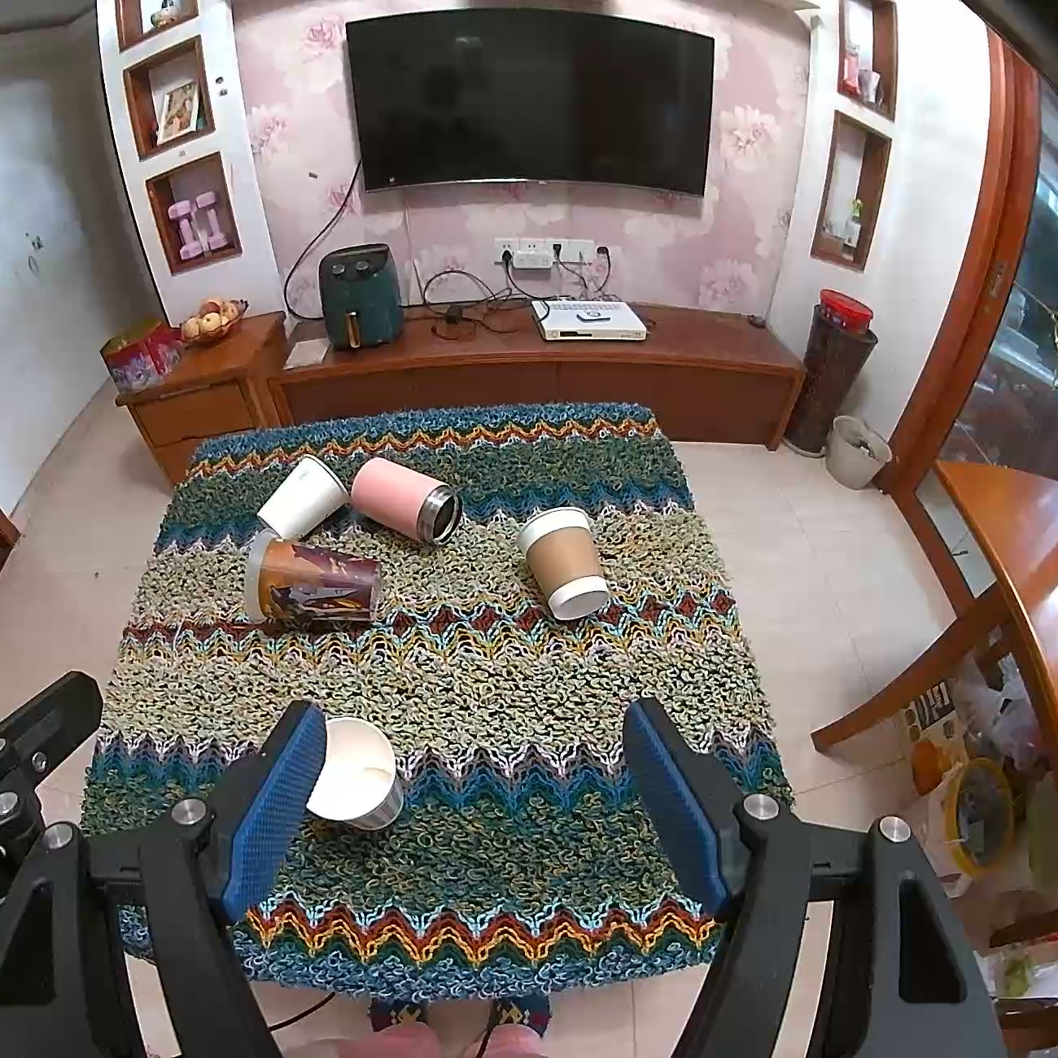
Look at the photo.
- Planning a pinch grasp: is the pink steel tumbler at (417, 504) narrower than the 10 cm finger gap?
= yes
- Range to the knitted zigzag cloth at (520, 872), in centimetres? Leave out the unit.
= 32.7
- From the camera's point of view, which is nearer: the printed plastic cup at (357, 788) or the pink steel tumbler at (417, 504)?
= printed plastic cup
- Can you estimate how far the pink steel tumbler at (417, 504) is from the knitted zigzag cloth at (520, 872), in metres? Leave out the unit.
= 0.336
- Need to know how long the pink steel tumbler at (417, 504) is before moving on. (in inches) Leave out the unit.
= 4.6
